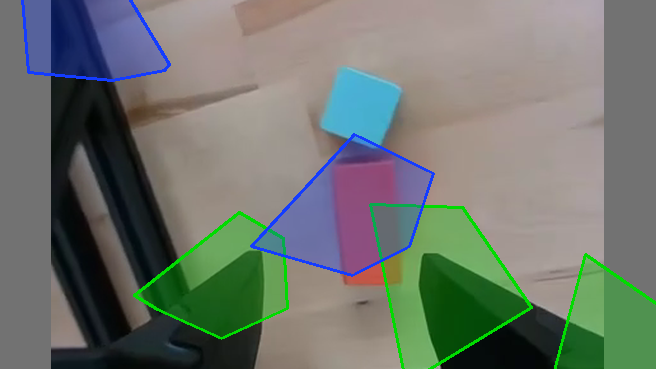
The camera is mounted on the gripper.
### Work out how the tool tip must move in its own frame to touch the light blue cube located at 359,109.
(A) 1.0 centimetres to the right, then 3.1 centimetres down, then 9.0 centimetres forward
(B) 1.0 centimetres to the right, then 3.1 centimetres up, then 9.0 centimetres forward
B

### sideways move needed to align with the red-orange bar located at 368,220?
1.5 centimetres to the right

